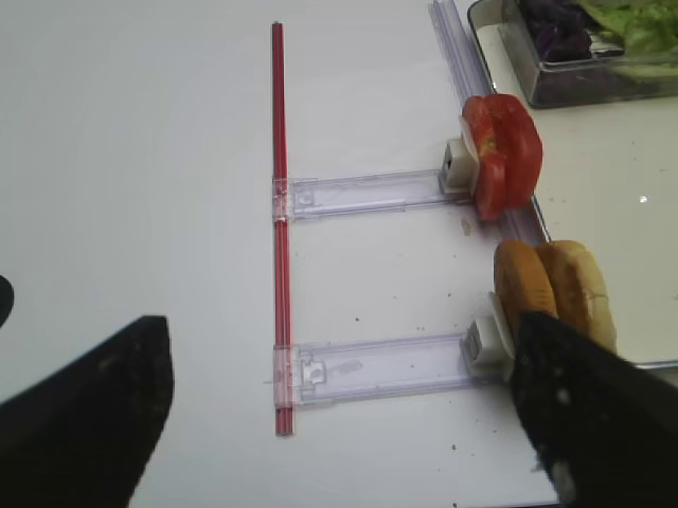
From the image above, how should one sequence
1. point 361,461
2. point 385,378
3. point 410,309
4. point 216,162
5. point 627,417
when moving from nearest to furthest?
point 627,417 < point 361,461 < point 385,378 < point 410,309 < point 216,162

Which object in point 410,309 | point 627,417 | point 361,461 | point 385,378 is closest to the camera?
point 627,417

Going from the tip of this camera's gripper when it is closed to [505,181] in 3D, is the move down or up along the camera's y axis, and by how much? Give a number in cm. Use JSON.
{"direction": "up", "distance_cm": 5.9}

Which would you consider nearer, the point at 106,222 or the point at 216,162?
the point at 106,222

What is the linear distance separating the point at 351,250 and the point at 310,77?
0.19m

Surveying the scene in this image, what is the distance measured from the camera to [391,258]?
1.230ft

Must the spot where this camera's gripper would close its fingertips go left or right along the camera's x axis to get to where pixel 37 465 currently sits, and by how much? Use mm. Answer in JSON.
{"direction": "left", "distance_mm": 41}

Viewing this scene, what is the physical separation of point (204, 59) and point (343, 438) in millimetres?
374

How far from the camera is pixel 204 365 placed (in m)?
0.34

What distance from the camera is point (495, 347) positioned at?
0.951 ft

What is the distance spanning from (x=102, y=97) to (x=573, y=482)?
19.61 inches

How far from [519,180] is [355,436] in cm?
19.1

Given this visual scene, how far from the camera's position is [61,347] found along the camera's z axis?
13.85 inches

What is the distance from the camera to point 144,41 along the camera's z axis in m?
0.53

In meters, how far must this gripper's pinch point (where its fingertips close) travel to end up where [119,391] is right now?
0.05

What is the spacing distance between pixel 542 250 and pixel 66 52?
19.18 inches

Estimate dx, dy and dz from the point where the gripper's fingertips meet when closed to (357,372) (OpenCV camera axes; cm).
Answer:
(1.0, 6.3, 21.0)

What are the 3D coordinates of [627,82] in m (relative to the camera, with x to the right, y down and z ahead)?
(0.236, -0.121, 0.430)

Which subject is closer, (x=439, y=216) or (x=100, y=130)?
(x=439, y=216)

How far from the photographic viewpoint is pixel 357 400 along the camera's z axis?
32.1cm

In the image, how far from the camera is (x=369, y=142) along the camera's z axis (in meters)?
0.44

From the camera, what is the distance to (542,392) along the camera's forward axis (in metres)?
0.10

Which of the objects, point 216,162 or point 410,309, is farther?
point 216,162

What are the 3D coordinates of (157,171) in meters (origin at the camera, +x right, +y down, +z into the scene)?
(-0.151, -0.047, 0.431)

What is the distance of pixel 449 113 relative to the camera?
0.45m

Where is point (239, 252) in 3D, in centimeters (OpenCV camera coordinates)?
(-7.4, 1.7, 38.4)

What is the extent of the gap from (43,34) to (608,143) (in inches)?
21.73
